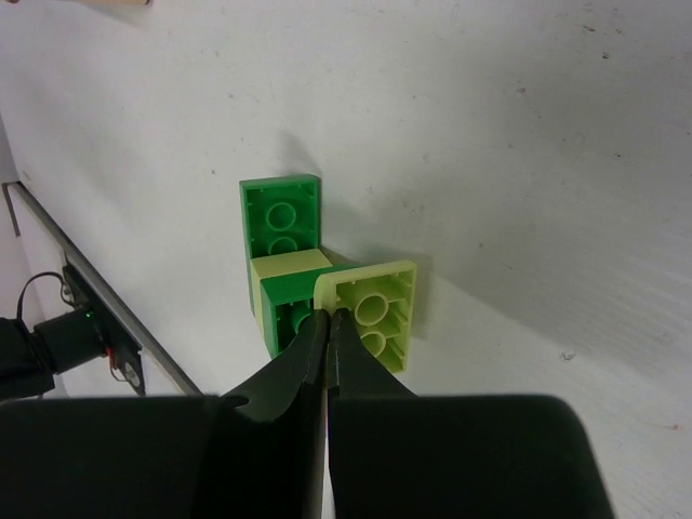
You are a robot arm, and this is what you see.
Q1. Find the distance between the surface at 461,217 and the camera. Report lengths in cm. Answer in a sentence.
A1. The depth is 14.4 centimetres.

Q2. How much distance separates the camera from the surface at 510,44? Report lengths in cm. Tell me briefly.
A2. About 11.6 centimetres.

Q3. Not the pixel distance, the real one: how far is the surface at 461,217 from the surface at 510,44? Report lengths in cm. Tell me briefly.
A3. Roughly 5.3 centimetres.

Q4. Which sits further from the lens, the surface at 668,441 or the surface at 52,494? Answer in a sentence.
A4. It would be the surface at 668,441.

